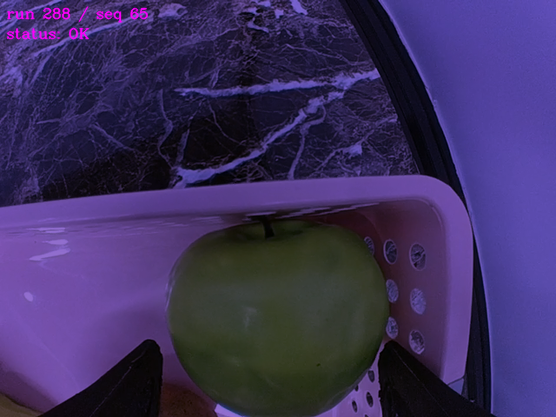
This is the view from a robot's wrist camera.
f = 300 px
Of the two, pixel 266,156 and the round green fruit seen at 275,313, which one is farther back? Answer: pixel 266,156
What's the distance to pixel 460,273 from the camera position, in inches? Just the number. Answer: 2.7
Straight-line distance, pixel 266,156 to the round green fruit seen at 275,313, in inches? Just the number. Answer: 3.8
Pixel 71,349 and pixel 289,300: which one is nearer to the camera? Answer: pixel 289,300
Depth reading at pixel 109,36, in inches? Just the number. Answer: 5.4
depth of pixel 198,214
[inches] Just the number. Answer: 2.5
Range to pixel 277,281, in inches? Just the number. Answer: 2.8
